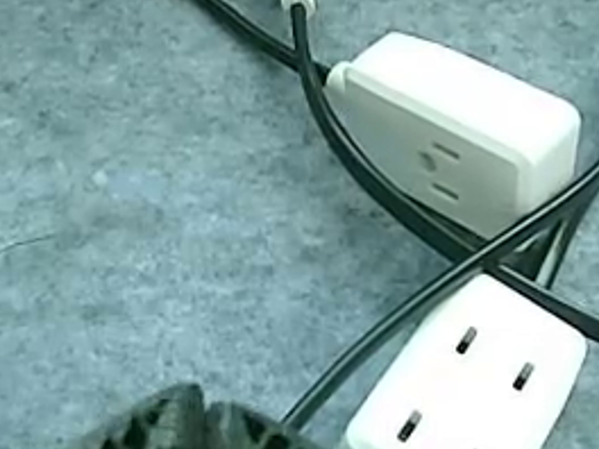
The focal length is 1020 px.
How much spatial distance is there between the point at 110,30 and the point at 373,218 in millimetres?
83

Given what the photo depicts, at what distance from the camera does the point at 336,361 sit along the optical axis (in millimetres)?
188

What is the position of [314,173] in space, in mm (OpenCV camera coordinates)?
(3, -11, 229)

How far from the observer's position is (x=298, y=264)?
0.705ft

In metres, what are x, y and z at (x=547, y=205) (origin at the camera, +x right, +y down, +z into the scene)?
(0.050, -0.004, 0.207)

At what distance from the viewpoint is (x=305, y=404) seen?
18.5cm

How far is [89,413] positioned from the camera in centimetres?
19.2

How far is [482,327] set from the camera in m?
0.18

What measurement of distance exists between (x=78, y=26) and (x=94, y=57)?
0.01 metres

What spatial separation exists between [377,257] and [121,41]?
0.281ft

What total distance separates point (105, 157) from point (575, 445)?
0.382 ft

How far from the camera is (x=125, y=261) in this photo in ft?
0.70

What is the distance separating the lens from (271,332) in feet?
0.67

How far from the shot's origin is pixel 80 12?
10.04 inches

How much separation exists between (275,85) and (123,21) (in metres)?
0.04

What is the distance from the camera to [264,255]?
21.6 cm

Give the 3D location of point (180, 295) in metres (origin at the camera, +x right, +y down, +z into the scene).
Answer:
(-0.024, 0.015, 0.209)
